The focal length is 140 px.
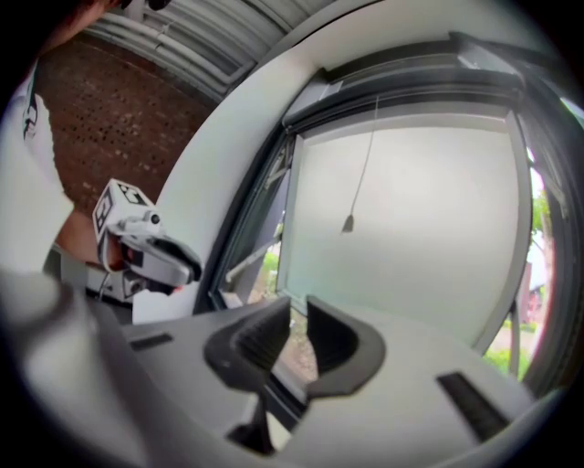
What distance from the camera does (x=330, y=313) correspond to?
0.275 ft

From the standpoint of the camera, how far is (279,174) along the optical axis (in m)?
0.565

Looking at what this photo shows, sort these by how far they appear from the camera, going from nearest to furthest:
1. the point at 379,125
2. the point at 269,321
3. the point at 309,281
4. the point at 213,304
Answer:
the point at 269,321
the point at 379,125
the point at 213,304
the point at 309,281

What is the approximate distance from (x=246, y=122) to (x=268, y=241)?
52.9 centimetres

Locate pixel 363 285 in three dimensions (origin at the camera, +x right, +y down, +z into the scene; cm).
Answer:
(21.9, 17.6, 39.8)

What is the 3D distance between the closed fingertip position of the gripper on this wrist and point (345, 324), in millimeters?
52

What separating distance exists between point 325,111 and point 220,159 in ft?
1.355

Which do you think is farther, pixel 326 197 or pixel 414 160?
pixel 326 197

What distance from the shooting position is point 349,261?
0.439 m

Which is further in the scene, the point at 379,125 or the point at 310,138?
the point at 310,138

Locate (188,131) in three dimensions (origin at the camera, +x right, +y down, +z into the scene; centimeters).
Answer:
(-115.1, -106.9, 105.5)

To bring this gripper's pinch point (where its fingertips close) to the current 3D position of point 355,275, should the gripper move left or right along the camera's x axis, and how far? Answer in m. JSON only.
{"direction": "right", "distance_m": 0.204}

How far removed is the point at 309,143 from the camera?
572 mm

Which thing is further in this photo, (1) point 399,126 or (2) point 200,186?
(2) point 200,186

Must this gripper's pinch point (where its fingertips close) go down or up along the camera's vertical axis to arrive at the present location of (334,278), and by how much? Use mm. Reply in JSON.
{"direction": "down", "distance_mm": 121}

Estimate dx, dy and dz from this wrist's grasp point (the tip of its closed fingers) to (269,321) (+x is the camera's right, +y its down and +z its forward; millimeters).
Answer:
(-9, 4, -30)

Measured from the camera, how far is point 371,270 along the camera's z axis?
1.256 ft

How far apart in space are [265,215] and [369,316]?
1.798 feet

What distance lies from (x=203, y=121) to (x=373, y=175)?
71.84 inches

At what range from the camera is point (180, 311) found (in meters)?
0.414

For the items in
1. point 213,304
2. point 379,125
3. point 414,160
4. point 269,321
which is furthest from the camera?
point 213,304

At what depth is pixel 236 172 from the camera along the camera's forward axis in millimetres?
501

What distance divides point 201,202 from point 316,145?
0.524m

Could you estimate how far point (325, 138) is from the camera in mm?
511

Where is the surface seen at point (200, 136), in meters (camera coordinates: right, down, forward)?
(-0.337, -0.332, 0.371)

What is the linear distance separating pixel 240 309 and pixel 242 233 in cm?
44.5

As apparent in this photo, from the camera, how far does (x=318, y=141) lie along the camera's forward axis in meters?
0.541
